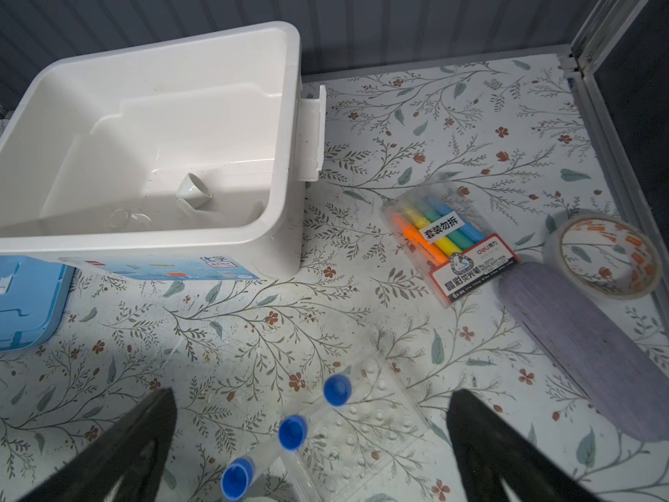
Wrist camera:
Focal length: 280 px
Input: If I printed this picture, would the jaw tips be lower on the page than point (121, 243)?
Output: Yes.
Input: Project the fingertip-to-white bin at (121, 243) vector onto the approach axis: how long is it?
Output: 13.8 centimeters.
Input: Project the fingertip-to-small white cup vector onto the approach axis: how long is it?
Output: 34.2 centimeters.
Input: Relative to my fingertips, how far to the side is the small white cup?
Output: 16.7 centimeters to the left.
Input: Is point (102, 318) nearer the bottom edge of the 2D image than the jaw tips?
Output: No.
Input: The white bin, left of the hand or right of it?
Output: Left.
